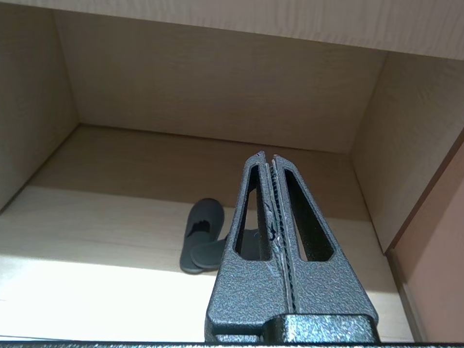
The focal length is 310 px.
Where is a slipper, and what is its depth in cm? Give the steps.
Pixel: (204, 221)
Edge pixels: (185, 231), (215, 241)
Span in pixels = √((215 - 185)² + (241 - 231)²) = 32 px
Actual span ≈ 10.0 cm
Depth = focal length · actual span / span in pixels = 310 · 10.0 / 32 = 96.9 cm
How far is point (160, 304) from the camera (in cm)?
79.4
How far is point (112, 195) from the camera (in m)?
1.059
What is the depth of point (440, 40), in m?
0.557
